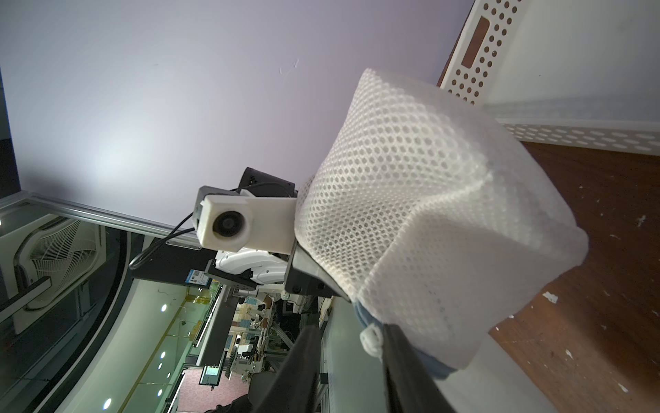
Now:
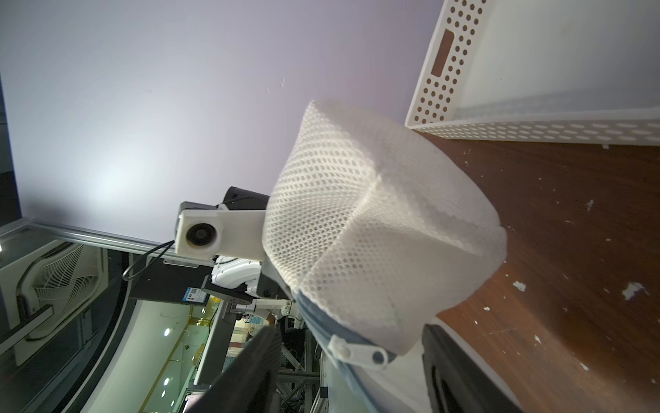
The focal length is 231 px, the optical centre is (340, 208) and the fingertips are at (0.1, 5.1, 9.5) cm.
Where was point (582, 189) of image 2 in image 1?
[632, 202]
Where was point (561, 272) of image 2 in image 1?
[602, 288]
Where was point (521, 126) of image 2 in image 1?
[557, 130]
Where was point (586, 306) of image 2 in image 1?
[629, 327]
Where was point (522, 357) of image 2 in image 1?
[550, 369]
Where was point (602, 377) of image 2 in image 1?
[643, 400]
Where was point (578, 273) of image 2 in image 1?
[622, 291]
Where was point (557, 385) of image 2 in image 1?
[588, 402]
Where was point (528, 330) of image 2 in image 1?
[558, 343]
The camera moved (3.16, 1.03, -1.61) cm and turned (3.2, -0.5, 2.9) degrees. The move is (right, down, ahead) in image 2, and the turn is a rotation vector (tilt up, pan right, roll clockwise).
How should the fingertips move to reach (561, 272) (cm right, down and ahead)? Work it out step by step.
Match in image 1: (602, 288)
Lens distortion: small
Without the rotation = (602, 288) rotated by (-3.2, 0.5, -2.9) degrees = (616, 290)
Shift in x = 616 - 561 = 55 px
Pixels from centre = 616 - 340 = 276 px
Depth = (focal length · move right - pixels from centre · move ahead) / shift = (231 · 3.16 - 276 · (-1.61)) / 55 = (729.96 - (-444.36)) / 55 = 1174.32 / 55 = 21.4 cm
Right of the camera ≈ 20.6 cm
Down from the camera ≈ 5.6 cm
From the fingertips = (right, down, depth) - fingertips = (20.6, 5.6, 21.4) - (0.1, 5.1, 9.5) = (20.5, 0.5, 11.9) cm
Between the fingers? no
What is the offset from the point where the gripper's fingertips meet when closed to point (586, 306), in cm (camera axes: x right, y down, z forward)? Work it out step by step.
Match in image 1: (629, 327)
Lens distortion: small
Without the rotation = (629, 327) rotated by (-3.2, 0.5, -2.9) degrees = (649, 330)
Shift in x = 649 - 586 = 63 px
Pixels from centre = 649 - 340 = 309 px
Depth = (focal length · move right - pixels from centre · move ahead) / shift = (231 · 3.16 - 309 · (-1.61)) / 63 = (729.96 - (-497.49)) / 63 = 1227.45 / 63 = 19.5 cm
Right of the camera ≈ 20.9 cm
Down from the camera ≈ 7.9 cm
From the fingertips = (right, down, depth) - fingertips = (20.9, 7.9, 19.5) - (0.1, 5.1, 9.5) = (20.8, 2.8, 10.0) cm
Between the fingers? no
